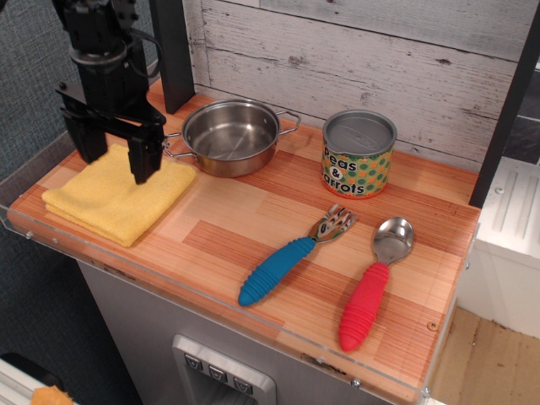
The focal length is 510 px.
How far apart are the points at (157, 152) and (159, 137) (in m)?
0.033
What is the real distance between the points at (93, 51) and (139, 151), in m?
0.081
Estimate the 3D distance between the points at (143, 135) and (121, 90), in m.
0.037
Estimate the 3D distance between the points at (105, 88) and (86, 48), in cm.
3.1
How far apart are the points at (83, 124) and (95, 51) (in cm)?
7.9
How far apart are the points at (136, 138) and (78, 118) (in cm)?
6.0
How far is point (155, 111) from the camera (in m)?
0.398
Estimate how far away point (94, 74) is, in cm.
37.6
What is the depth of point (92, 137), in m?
0.442
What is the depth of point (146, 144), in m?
0.402
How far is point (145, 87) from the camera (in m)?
0.419
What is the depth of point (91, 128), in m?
0.444
